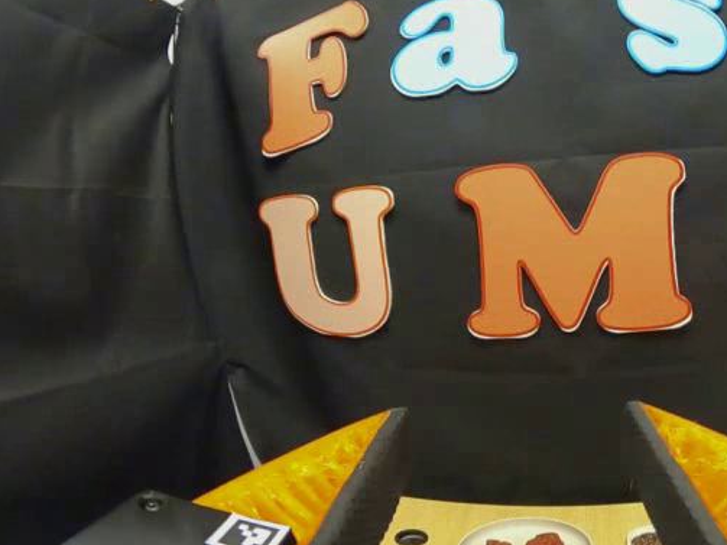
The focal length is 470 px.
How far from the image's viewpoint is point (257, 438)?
1146mm

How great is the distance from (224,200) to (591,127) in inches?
32.57

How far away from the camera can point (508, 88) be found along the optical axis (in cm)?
68.3

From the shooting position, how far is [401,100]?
0.788 m

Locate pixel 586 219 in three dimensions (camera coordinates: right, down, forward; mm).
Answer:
(332, -88, 628)

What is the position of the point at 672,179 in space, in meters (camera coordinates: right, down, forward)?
(0.453, -0.150, 0.554)

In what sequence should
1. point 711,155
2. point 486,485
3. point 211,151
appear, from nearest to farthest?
point 711,155 → point 486,485 → point 211,151

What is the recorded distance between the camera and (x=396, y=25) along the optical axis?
0.791 meters

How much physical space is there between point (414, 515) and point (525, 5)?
1101 mm

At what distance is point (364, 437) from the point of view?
0.445 ft

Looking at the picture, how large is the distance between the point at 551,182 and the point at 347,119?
42.4 cm

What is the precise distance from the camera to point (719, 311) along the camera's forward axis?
54.8 centimetres

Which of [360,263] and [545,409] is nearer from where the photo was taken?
[545,409]

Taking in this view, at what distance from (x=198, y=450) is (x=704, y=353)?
1.078 m

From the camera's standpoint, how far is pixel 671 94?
1.786 feet

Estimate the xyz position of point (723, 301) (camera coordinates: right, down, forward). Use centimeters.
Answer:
(53.5, 7.0, 54.2)

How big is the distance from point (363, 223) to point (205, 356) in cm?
56.9

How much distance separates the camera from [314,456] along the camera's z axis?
0.408 feet

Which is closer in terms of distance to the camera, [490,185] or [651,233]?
[651,233]

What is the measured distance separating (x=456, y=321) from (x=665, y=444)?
0.685m

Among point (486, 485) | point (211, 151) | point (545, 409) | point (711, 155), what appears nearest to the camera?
point (711, 155)

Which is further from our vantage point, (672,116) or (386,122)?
(386,122)

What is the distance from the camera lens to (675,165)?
0.549 m
